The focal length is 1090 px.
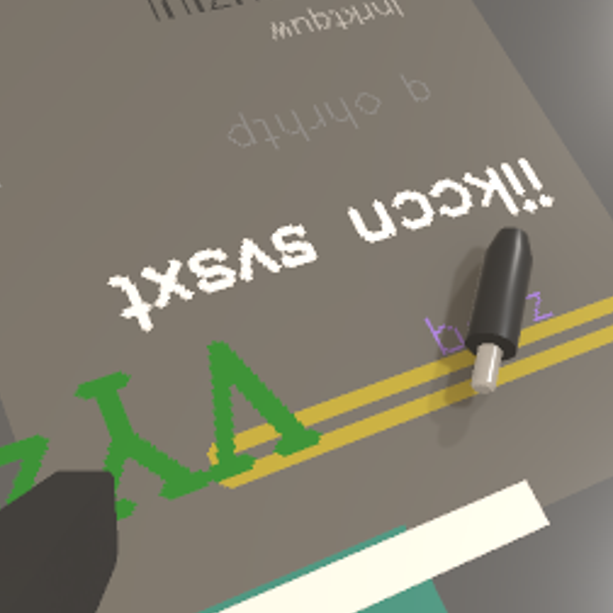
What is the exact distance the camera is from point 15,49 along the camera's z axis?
0.272 metres

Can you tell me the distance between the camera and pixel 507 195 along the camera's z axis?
0.274m

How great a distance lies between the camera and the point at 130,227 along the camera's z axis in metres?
0.253

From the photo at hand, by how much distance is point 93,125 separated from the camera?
0.265 meters

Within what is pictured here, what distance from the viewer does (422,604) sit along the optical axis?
220mm

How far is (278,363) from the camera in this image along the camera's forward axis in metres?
0.242

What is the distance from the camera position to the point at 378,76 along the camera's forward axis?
0.286 meters

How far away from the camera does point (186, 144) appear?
26.6cm
